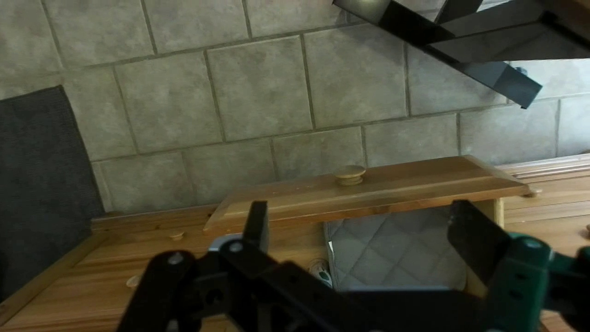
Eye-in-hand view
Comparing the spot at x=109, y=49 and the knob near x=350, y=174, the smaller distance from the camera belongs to the knob near x=350, y=174.
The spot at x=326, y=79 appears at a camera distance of 1034mm.
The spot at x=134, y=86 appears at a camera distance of 1093mm.
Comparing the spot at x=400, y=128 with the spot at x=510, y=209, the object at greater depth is the spot at x=400, y=128.
